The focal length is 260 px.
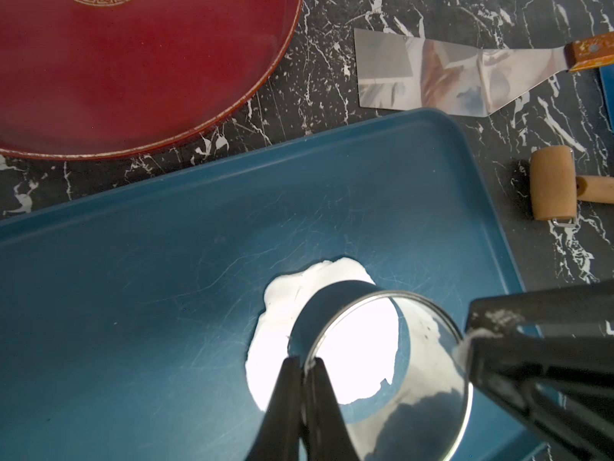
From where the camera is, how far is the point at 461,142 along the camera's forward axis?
0.226 m

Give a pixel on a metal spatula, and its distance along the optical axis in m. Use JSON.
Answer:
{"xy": [423, 76], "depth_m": 0.237}

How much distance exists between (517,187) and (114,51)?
35.5cm

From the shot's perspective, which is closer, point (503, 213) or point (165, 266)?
point (165, 266)

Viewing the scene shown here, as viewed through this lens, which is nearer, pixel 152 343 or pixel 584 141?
pixel 152 343

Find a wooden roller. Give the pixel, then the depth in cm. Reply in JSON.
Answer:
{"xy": [554, 183], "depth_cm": 22.6}

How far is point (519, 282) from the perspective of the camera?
0.219m

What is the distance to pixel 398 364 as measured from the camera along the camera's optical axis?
0.634 feet

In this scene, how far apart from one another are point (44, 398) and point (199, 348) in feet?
0.281

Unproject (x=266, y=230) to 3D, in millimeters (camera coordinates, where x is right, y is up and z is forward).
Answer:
(-30, 0, 186)

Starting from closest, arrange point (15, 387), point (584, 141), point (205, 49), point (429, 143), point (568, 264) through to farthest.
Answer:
point (15, 387) < point (205, 49) < point (429, 143) < point (568, 264) < point (584, 141)

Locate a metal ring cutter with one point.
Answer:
(326,303)

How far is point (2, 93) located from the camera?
0.162 m

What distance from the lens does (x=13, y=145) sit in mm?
153

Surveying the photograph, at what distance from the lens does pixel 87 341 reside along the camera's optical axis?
0.156 meters

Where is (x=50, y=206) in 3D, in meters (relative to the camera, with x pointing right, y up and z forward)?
(-0.166, 0.015, 0.164)

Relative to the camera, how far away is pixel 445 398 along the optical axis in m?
0.120

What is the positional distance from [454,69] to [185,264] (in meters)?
0.289

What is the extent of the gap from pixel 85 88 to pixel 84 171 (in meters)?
0.054

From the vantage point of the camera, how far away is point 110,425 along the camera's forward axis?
15.4 cm
